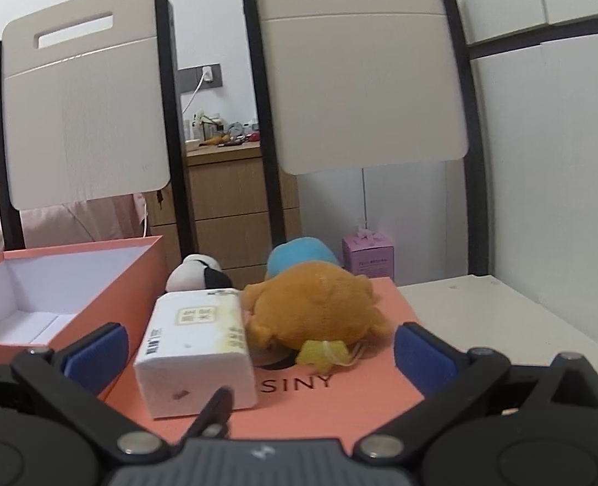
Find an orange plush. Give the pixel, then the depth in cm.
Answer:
x=316, y=308, 34.8 cm
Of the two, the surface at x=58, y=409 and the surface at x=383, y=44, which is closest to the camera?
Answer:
surface at x=58, y=409
